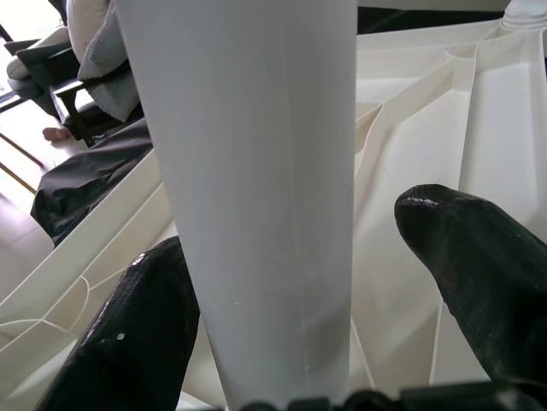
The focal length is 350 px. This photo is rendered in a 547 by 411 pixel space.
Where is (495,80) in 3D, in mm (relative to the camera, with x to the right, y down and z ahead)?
(206, -112, 324)

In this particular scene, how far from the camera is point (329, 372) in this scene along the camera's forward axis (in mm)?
79

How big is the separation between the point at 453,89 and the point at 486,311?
332 mm

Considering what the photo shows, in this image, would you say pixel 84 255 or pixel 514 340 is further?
pixel 84 255

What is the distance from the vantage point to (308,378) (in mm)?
77

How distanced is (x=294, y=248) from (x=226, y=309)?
0.065 ft

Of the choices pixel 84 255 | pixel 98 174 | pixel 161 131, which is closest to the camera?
pixel 161 131

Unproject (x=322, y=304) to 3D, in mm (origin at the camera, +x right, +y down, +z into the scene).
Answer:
(9, 21, 70)

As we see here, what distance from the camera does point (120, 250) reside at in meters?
0.258

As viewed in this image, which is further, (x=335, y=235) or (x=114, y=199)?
(x=114, y=199)

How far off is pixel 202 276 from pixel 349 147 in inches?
1.47

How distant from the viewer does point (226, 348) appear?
76 mm

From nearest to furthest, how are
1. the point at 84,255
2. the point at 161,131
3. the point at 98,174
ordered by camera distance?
the point at 161,131
the point at 84,255
the point at 98,174

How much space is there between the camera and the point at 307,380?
0.077m

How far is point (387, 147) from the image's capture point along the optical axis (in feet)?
1.020

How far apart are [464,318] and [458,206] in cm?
2.4

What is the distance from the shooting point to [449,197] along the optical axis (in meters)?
0.084

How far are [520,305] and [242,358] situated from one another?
0.054m

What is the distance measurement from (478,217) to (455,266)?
11mm

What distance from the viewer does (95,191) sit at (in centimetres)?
45.0

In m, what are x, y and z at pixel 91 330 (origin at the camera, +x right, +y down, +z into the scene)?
(-0.033, 0.023, 0.062)

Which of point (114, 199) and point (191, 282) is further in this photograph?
point (114, 199)

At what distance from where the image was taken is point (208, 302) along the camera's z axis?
7.0 centimetres
